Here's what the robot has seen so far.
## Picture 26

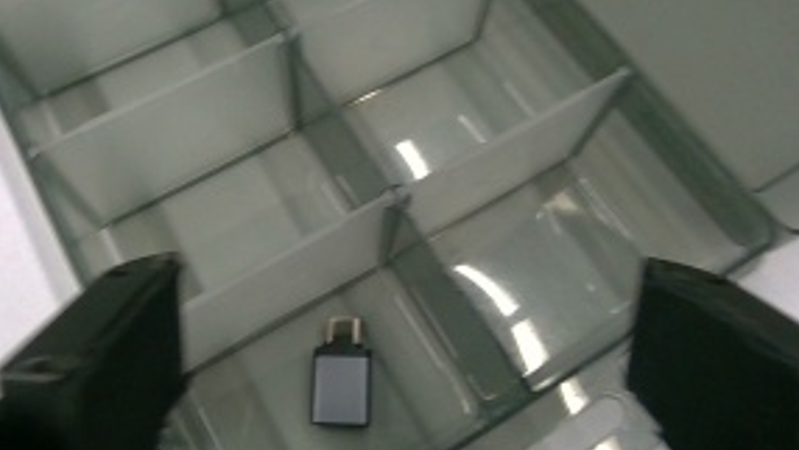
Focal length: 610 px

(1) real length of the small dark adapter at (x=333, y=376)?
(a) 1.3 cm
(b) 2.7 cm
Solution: b
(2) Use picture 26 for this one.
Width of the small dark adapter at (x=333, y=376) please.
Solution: 1.4 cm.
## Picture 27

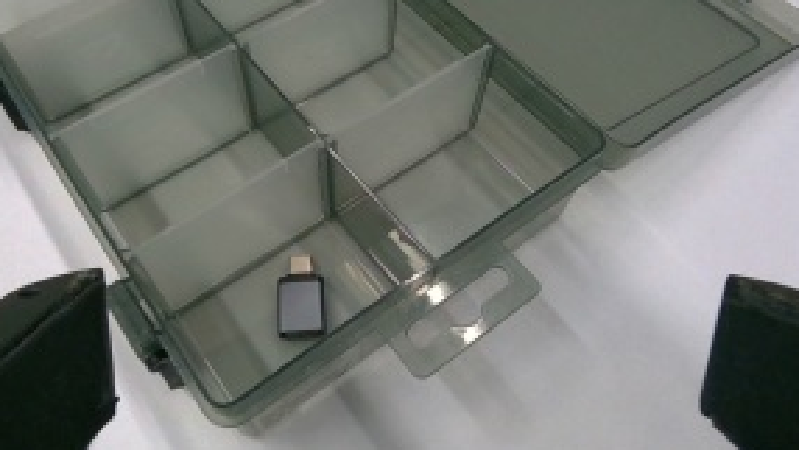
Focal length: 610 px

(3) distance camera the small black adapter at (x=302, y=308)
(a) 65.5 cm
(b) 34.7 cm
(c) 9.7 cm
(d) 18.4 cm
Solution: d
